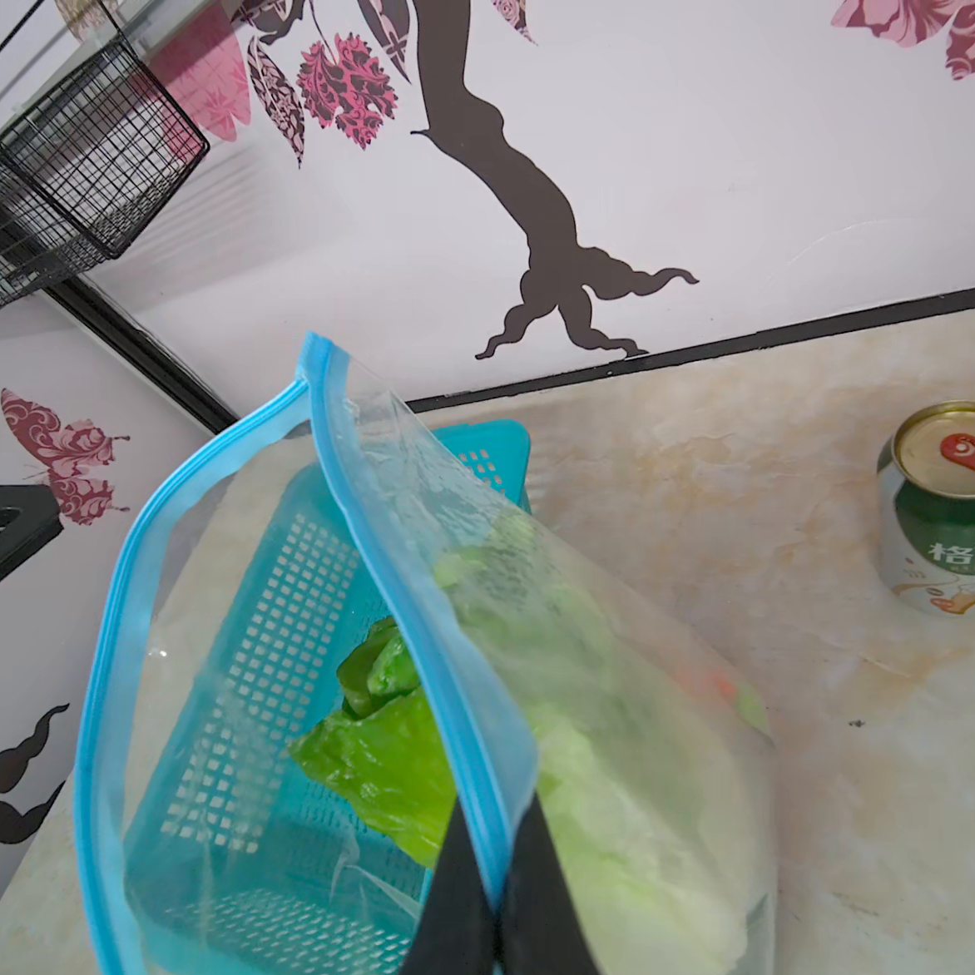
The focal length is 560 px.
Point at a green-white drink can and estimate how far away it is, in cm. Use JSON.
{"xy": [964, 466], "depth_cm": 25.6}
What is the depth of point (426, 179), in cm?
51.6
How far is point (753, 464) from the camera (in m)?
0.437
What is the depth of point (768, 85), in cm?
40.2
